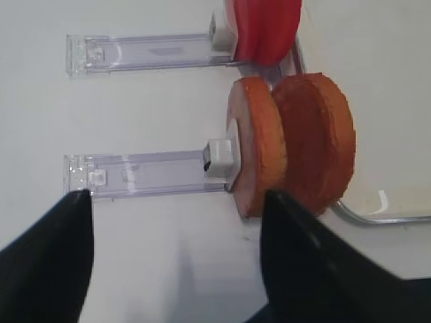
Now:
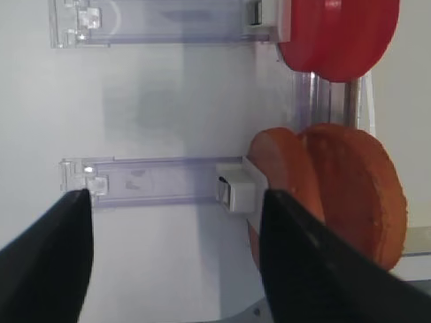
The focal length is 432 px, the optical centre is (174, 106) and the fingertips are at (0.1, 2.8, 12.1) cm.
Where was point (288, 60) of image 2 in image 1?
[238, 54]
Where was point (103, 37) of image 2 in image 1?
[106, 66]
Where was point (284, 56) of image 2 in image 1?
[236, 54]
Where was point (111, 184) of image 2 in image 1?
[109, 178]
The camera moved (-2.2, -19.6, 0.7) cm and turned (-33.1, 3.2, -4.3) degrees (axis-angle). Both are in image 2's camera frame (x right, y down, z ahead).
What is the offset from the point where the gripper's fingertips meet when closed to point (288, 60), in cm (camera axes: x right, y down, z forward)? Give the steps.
Same point in image 1: (238, 54)
Lens distortion: small
Corrected for the turn = (238, 54) rotated by (33.1, -3.2, 4.3) degrees = (244, -247)
Shift in y = -247 - 60 = -307 px
Pixels from centre = -247 - 106 = -353 px
Depth = (focal length * move down - pixels from centre * move ahead) / shift = (432 * (-19.6) - (-353) * 0.7) / (-307) = (-8467.2 - (-247.1)) / (-307) = -8220.1 / (-307) = 26.8 cm
Right of the camera = (x - centre x) * depth / focal length = (288 - 174) * 26.8 / 432 = 7.1 cm
Down from the camera = (y - centre y) * depth / focal length = (60 - 106) * 26.8 / 432 = -2.9 cm
From the fingertips = (right, down, depth) - fingertips = (7.1, -2.9, 26.8) - (0.1, 2.8, 12.1) = (7.0, -5.7, 14.7) cm
Is that point where the fingertips would close? no
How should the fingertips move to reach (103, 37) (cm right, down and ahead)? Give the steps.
Same point in image 1: (106, 66)
Lens distortion: small
Corrected for the turn = (106, 66) rotated by (33.1, -3.2, 4.3) degrees = (73, -247)
Shift in y = -247 - 37 = -284 px
Pixels from centre = -247 - 106 = -353 px
Depth = (focal length * move down - pixels from centre * move ahead) / shift = (432 * (-19.6) - (-353) * 0.7) / (-284) = (-8467.2 - (-247.1)) / (-284) = -8220.1 / (-284) = 28.9 cm
Right of the camera = (x - centre x) * depth / focal length = (103 - 174) * 28.9 / 432 = -4.7 cm
Down from the camera = (y - centre y) * depth / focal length = (37 - 106) * 28.9 / 432 = -4.6 cm
From the fingertips = (right, down, depth) - fingertips = (-4.7, -4.6, 28.9) - (0.1, 2.8, 12.1) = (-4.8, -7.4, 16.8) cm
Is that point where the fingertips would close? no
